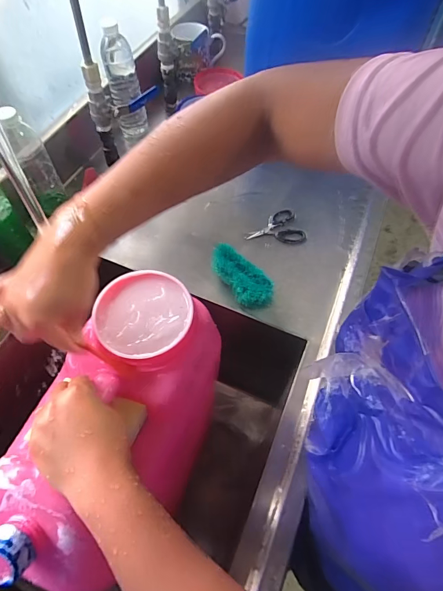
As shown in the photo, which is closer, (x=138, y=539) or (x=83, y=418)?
(x=138, y=539)

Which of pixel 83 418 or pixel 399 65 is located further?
pixel 83 418

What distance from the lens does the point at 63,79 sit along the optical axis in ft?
2.48

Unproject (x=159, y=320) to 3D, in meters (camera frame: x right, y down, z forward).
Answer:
(-0.071, 0.029, 0.422)

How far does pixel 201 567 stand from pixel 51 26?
855 mm

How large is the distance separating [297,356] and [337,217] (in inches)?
11.67

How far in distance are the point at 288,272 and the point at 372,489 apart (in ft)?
1.38

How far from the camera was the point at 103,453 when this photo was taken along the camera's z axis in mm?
310

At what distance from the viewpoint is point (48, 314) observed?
1.140 feet

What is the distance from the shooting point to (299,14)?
2.129 ft

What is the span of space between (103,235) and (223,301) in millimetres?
298

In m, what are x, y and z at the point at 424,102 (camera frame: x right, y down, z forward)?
(0.129, -0.122, 0.236)

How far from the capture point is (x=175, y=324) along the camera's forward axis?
0.42 m

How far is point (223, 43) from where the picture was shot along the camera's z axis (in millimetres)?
884

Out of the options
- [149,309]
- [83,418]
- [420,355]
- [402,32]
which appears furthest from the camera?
[402,32]

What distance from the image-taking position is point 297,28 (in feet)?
2.18

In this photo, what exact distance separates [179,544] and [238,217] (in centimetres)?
53.0

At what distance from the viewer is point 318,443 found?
397 mm

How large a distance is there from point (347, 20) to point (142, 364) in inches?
26.14

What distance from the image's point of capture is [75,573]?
32.6cm

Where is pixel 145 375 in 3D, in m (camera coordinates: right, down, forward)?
(-0.084, 0.088, 0.411)

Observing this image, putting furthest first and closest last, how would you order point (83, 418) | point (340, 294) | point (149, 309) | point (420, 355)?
1. point (340, 294)
2. point (149, 309)
3. point (83, 418)
4. point (420, 355)
